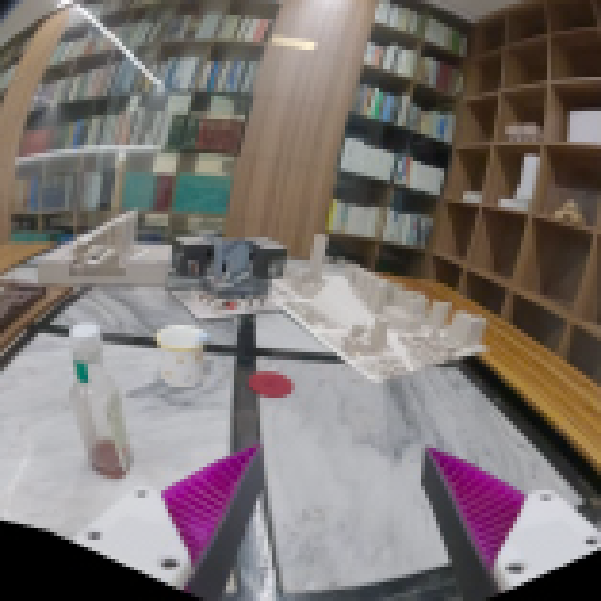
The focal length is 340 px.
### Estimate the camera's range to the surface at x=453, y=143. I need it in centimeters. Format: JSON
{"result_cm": 245}

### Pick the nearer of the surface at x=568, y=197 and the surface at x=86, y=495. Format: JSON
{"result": "surface at x=86, y=495"}

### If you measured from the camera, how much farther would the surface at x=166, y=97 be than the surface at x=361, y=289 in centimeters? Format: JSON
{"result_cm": 72}

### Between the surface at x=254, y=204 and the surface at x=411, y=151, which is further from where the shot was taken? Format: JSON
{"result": "surface at x=411, y=151"}

